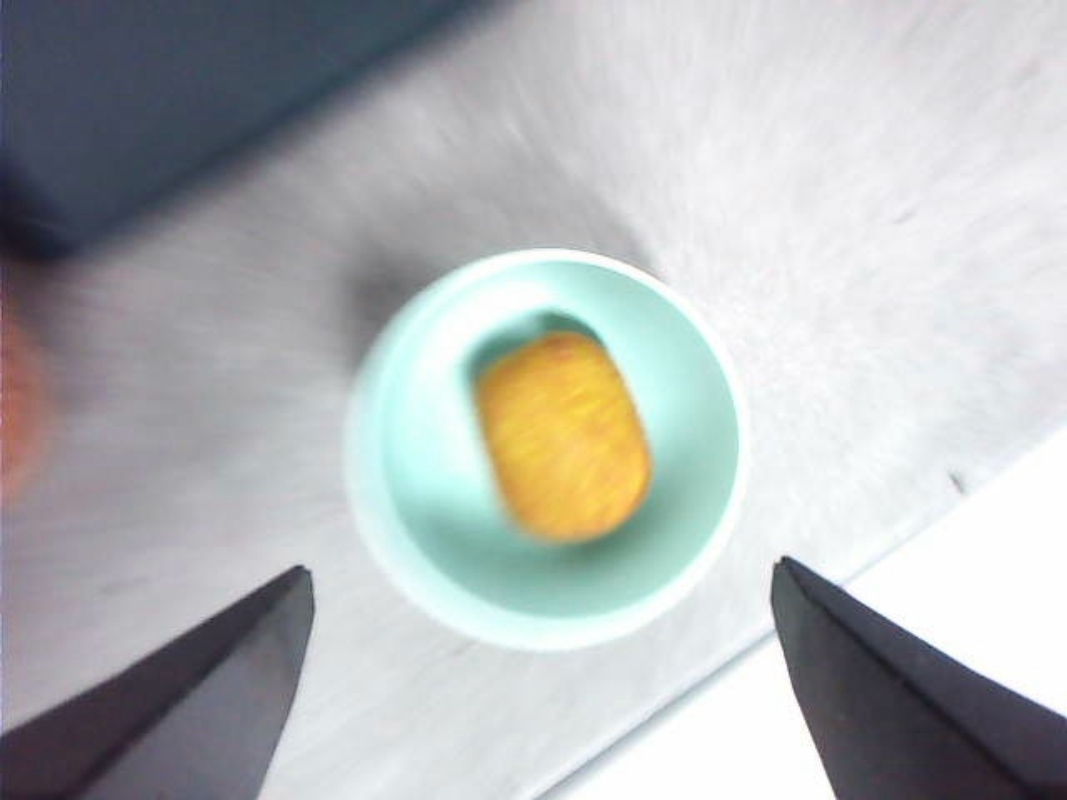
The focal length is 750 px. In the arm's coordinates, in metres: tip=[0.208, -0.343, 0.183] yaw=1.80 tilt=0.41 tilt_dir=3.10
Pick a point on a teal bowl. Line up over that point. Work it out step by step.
Teal bowl: pixel (435, 524)
Going straight down, the gripper lands at: (505, 504)
Offset right in the picture ≈ -0.023 m
Offset up in the picture ≈ -0.008 m
Picture right, in the arm's axes = (cos(yaw), sin(yaw)) = (cos(1.80), sin(1.80)) = (-0.227, 0.974)
Picture up, in the arm's axes = (-sin(yaw), cos(yaw)) = (-0.974, -0.227)
Move = offset right * picture right + offset up * picture up = -0.023 * (-0.227, 0.974) + (-0.008) * (-0.974, -0.227) = (0.013, -0.021) m
Goal = tip + move = (0.208, -0.343) + (0.013, -0.021) = (0.221, -0.364) m
Length of the move = sqrt(0.013^2 + (-0.021)^2) = 0.025 m
Lined up before the move (within 0.02 m)? 0.025 >= 0.02, so no
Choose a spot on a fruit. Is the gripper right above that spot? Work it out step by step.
Fruit: pixel (561, 425)
Going straight down, the gripper lands at: (505, 504)
Offset right in the picture ≈ 0.019 m
Offset up in the picture ≈ 0.026 m
Picture right, in the arm's axes = (cos(yaw), sin(yaw)) = (cos(1.80), sin(1.80)) = (-0.227, 0.974)
Picture up, in the arm's axes = (-sin(yaw), cos(yaw)) = (-0.974, -0.227)
Move = offset right * picture right + offset up * picture up = 0.019 * (-0.227, 0.974) + 0.026 * (-0.974, -0.227) = (-0.030, 0.013) m
Goal = tip + move = (0.208, -0.343) + (-0.030, 0.013) = (0.178, -0.330) m
Length of the move = sqrt((-0.030)^2 + 0.013^2) = 0.033 m
Lined up (within 0.02 m)? 0.033 >= 0.02, so no
